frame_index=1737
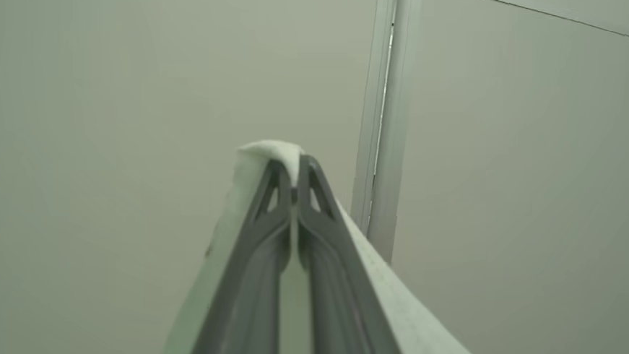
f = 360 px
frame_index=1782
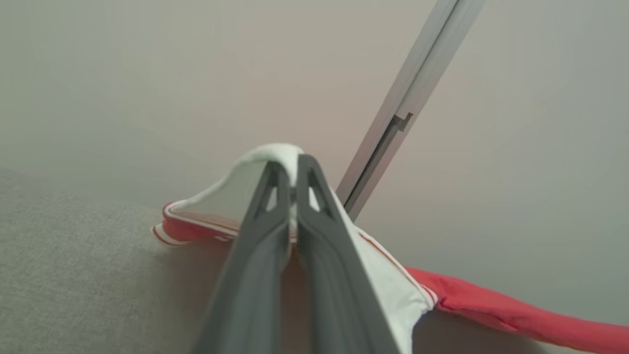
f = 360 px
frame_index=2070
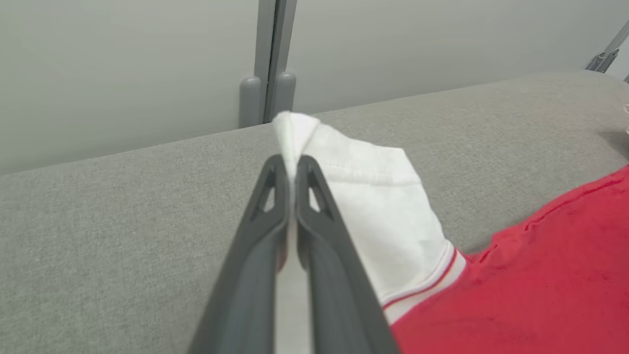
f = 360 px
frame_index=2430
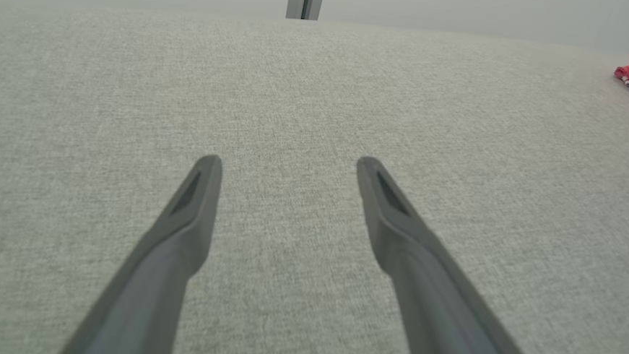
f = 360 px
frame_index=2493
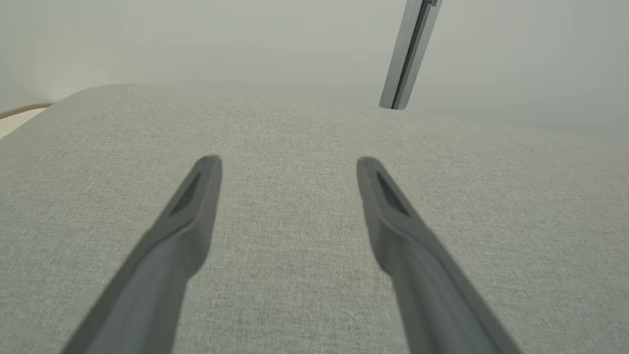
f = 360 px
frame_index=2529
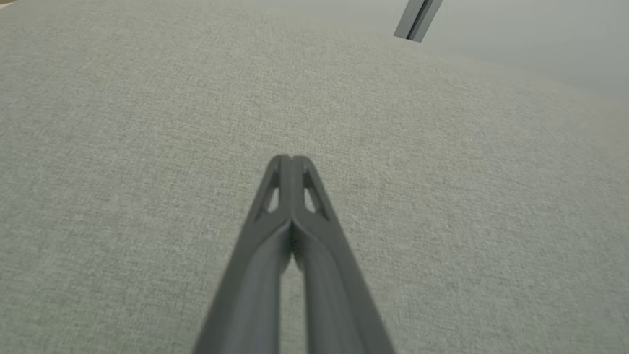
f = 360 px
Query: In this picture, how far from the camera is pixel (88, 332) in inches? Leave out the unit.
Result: 5.9
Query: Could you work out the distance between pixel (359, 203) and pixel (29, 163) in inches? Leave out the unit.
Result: 7.6
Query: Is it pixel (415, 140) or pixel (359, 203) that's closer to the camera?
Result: pixel (359, 203)
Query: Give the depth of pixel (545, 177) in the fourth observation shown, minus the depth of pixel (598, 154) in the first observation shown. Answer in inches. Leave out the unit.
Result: -16.4
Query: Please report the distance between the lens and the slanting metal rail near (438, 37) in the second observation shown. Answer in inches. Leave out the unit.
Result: 22.0
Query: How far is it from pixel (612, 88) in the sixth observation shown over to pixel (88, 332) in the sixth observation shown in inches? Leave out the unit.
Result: 41.2
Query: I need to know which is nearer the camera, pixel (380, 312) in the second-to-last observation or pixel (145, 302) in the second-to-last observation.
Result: pixel (145, 302) in the second-to-last observation
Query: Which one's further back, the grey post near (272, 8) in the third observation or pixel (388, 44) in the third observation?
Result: pixel (388, 44) in the third observation
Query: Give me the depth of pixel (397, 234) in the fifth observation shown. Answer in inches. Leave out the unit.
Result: 3.1
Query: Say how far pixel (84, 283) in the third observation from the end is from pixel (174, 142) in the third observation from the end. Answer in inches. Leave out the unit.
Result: 3.1
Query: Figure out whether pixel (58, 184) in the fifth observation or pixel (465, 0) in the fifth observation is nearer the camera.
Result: pixel (58, 184) in the fifth observation
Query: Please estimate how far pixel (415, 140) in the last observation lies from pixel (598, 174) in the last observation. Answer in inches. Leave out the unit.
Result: 6.9
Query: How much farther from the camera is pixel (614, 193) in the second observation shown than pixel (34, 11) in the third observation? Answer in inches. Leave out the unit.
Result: 12.8
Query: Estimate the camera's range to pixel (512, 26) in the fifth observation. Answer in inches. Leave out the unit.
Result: 27.8
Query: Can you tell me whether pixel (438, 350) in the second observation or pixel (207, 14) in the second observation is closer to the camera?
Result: pixel (438, 350) in the second observation
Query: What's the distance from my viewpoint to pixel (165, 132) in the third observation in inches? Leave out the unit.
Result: 24.7
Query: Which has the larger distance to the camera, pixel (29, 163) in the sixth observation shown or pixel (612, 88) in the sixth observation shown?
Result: pixel (612, 88) in the sixth observation shown
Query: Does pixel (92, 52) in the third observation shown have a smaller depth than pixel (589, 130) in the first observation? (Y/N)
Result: Y
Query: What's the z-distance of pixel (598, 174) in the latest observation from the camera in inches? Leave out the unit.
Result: 12.4
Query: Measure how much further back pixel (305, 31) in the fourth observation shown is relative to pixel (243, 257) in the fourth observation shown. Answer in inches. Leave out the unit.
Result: 6.4
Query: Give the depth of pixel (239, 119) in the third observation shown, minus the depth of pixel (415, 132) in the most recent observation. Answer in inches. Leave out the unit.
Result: 15.6
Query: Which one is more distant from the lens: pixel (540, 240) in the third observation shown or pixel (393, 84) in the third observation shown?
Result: pixel (393, 84) in the third observation shown
